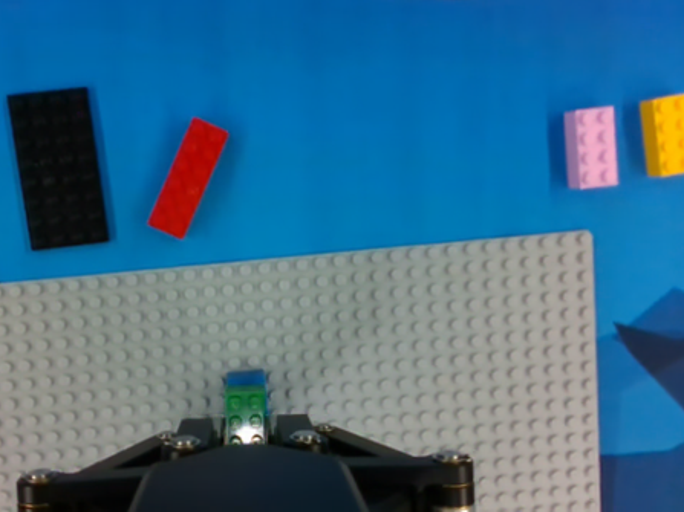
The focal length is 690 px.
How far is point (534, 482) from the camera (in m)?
0.305
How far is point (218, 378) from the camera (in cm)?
29.3
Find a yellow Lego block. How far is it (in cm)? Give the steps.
Position in the image: (667, 135)
Edge pixels: (665, 97), (674, 174)
Apparent span = √((674 − 665)² + (174 − 97)²) = 78 px
Physical span ≈ 3.2 cm
Distance from the camera = focal length × physical span / apparent span = 690 × 3.2 / 78 = 28.3 cm
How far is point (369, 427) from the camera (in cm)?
29.8
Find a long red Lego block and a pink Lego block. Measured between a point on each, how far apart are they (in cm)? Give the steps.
Long red Lego block: at (188, 179), depth ≈ 27.7 cm
Pink Lego block: at (591, 149), depth ≈ 28.3 cm
Difference across the image ≈ 16.4 cm
Depth difference = 28.3 − 27.7 = 0.6 cm
Straight-line distance = √(difference across the image² + depth difference²) = √(16.4² + 0.6²) = 16.4 cm
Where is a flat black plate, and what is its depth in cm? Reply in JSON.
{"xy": [57, 168], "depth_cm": 28.1}
